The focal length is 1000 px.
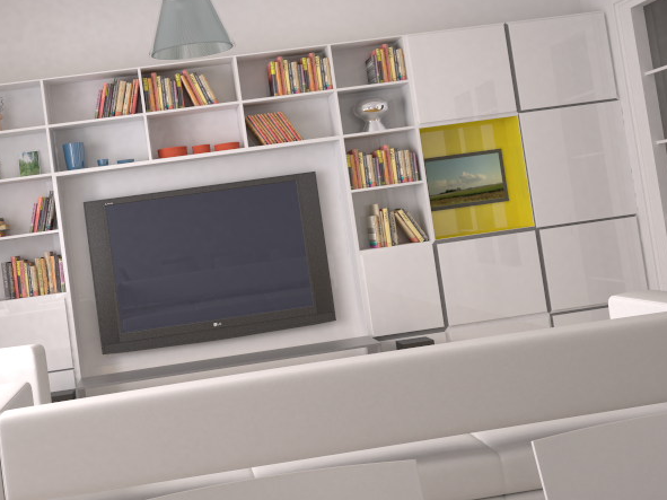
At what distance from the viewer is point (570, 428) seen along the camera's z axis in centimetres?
338

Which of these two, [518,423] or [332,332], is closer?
[518,423]

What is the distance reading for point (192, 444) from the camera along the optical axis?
303 cm

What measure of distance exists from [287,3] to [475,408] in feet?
15.6

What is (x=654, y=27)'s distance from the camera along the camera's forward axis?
708 cm

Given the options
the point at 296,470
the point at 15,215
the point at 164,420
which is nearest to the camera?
the point at 164,420

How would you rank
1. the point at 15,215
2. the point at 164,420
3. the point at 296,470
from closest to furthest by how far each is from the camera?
the point at 164,420, the point at 296,470, the point at 15,215

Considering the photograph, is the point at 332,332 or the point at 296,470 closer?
the point at 296,470

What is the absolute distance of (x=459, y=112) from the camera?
23.2 feet

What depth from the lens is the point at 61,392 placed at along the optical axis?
6.47 metres

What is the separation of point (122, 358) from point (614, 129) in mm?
3847

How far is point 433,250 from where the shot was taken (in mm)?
7091

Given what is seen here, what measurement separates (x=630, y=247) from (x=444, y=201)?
1.33m

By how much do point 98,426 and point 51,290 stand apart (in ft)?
13.0

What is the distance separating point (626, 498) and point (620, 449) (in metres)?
0.07

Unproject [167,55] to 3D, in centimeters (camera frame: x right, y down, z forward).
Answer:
(-90, -105, 530)

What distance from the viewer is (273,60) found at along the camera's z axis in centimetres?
717

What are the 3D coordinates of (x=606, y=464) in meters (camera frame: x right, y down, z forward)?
(0.43, 0.34, 1.66)

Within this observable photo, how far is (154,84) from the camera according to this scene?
6827 millimetres

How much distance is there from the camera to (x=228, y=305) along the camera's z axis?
7.06 metres

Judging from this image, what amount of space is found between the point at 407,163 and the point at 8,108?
2851mm

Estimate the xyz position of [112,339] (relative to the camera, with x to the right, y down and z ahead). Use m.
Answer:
(-1.54, 0.62, 6.93)

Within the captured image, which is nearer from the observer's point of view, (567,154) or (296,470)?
(296,470)
